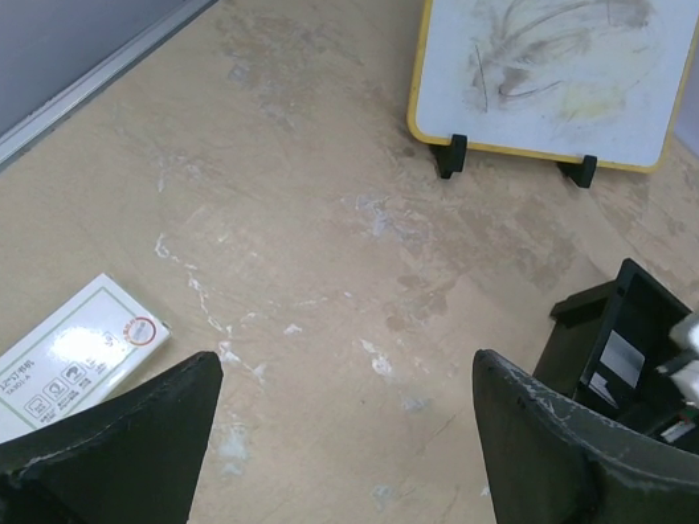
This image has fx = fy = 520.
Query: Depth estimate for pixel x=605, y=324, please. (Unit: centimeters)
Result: approx. 36.8 cm
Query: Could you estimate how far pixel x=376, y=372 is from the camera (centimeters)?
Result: approx. 38.6 cm
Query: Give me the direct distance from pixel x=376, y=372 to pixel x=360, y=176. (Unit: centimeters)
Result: approx. 16.3 cm
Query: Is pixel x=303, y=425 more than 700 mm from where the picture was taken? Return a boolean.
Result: false
